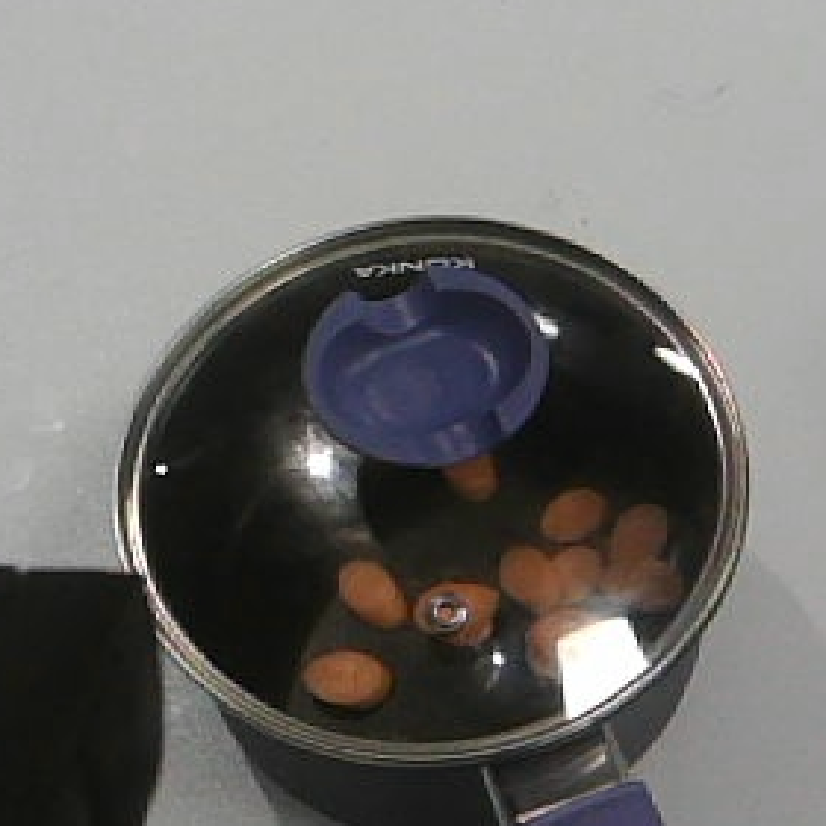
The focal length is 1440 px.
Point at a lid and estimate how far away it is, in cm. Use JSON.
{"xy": [438, 461], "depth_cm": 34.5}
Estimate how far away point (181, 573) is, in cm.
38.4
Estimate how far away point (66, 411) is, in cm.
51.1
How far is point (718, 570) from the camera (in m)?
0.375
